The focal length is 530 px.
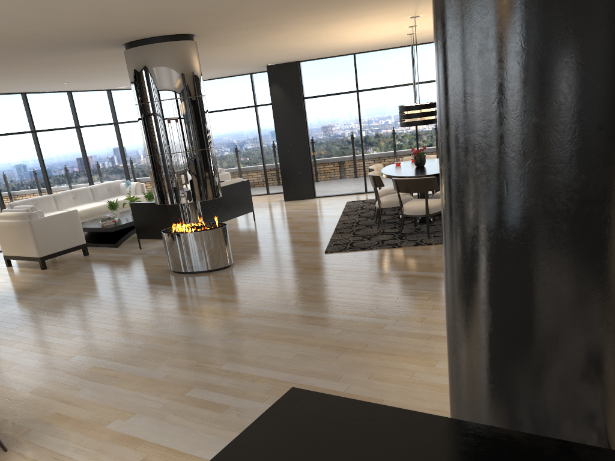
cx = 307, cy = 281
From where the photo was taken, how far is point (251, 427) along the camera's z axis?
4.06 ft

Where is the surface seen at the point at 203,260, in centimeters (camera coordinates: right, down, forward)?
(-129, -26, 657)

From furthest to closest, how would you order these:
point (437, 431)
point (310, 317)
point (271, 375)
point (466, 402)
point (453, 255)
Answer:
point (310, 317) → point (271, 375) → point (466, 402) → point (453, 255) → point (437, 431)

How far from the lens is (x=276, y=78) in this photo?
10.6 m

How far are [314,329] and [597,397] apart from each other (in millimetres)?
2623

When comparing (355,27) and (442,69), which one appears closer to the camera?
(442,69)

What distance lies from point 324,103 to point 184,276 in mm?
5739

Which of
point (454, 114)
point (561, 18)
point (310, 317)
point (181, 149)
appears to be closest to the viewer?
point (561, 18)

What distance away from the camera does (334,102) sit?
35.0ft

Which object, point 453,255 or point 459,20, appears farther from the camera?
point 453,255

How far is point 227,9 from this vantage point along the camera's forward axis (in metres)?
4.87

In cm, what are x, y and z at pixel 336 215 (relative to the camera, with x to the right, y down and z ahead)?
(51, -115, 923)

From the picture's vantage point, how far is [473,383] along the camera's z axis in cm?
217

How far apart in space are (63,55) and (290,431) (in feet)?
21.6

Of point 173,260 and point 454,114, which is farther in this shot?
point 173,260

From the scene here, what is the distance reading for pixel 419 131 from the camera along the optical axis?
10578mm

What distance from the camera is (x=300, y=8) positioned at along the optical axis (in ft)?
17.3

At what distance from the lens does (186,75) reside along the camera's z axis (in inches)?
235

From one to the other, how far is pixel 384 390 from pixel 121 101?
10.7 m

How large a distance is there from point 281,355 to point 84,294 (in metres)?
3.40

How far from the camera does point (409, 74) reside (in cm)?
1028

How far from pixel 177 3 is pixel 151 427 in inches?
134

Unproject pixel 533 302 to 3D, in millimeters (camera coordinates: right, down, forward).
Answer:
(837, 78, 1969)
